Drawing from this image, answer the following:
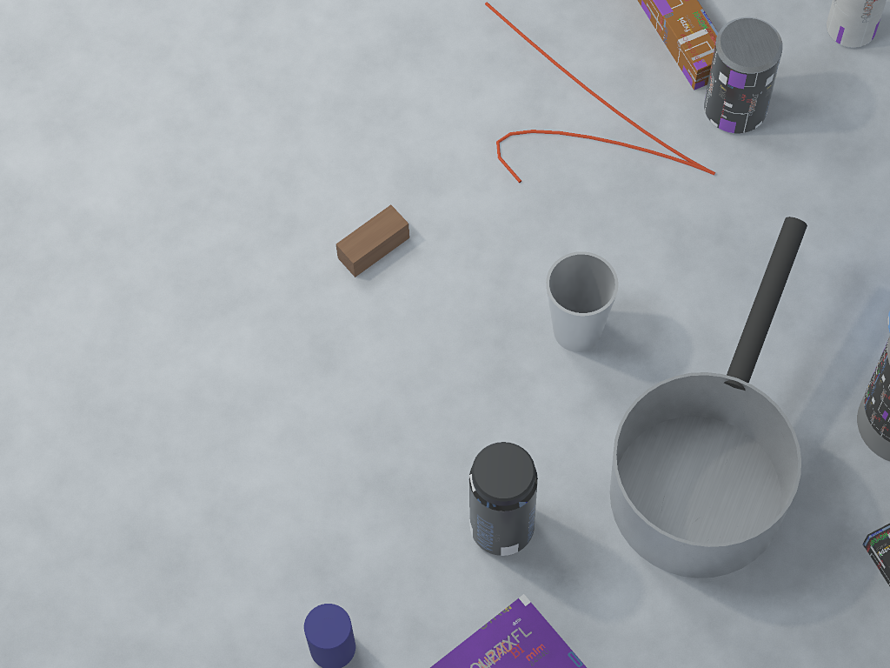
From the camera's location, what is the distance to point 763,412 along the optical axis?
1.811m

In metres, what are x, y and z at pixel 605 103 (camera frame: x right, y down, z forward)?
(0.168, -0.241, 2.034)

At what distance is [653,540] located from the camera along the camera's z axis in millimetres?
1762

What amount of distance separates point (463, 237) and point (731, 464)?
1.168 ft

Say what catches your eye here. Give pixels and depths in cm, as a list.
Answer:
- block [373, 240]: 193.8 cm
- cup [581, 293]: 190.5 cm

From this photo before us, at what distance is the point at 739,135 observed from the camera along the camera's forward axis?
2018 millimetres

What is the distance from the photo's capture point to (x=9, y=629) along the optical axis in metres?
1.803

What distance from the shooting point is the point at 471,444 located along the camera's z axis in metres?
1.875

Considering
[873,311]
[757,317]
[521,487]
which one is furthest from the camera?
[873,311]

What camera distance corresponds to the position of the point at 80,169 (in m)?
2.015

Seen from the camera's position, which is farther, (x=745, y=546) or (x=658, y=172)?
(x=658, y=172)

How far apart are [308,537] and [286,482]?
0.197 ft

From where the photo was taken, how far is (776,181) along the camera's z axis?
1994 millimetres

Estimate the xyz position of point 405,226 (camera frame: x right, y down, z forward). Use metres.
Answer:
(-0.040, -0.107, 1.946)

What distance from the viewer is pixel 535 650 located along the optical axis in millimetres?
1775

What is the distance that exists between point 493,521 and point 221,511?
278mm

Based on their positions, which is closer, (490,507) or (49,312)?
(490,507)

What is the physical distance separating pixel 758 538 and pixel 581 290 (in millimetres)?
312
